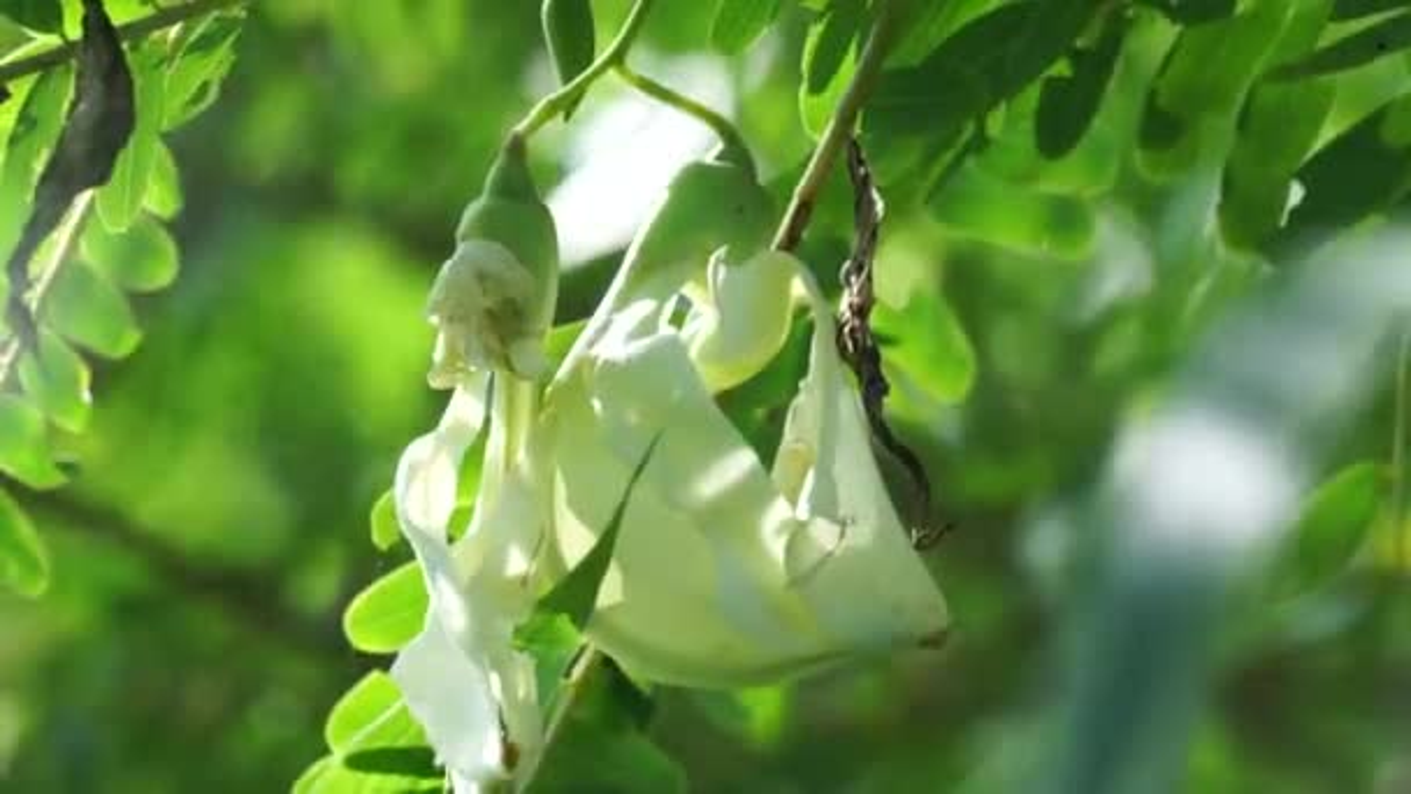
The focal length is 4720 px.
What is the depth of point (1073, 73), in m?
0.615
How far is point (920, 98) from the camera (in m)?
0.591
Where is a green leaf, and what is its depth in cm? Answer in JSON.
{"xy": [592, 562], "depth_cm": 51.7}
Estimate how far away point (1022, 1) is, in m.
0.592
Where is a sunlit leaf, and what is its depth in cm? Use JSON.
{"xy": [138, 145], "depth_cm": 61.0}
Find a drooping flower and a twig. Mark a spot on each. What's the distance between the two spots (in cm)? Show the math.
Drooping flower: pixel (715, 495), depth ≈ 52.1 cm
Twig: pixel (862, 333), depth ≈ 57.2 cm
Difference across the image ≈ 2.6 cm
Depth difference = 57.2 − 52.1 = 5.1 cm
Straight-line distance = √(difference across the image² + depth difference²) = √(2.6² + 5.1²) = 5.7 cm
